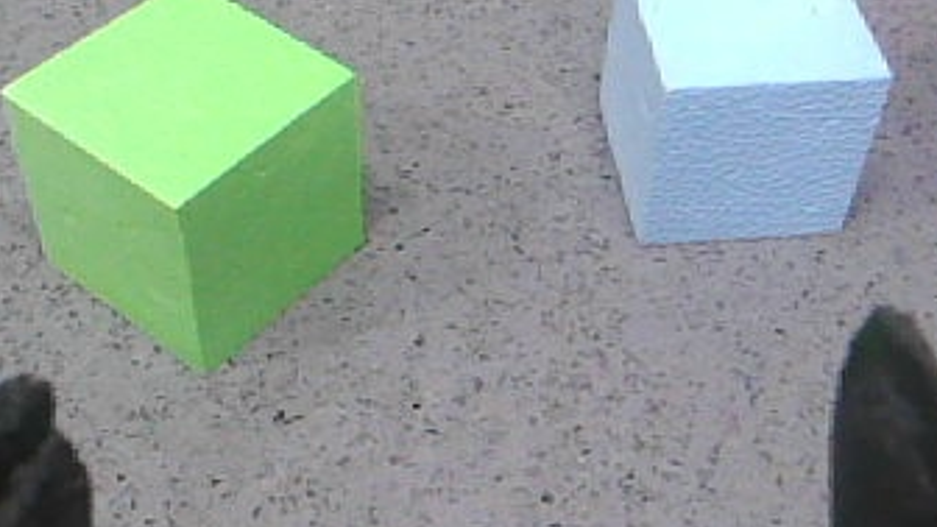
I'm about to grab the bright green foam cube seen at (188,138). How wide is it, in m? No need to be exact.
Around 0.09 m, I'd say.
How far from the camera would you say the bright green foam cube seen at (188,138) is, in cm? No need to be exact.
I'd estimate 31 cm.
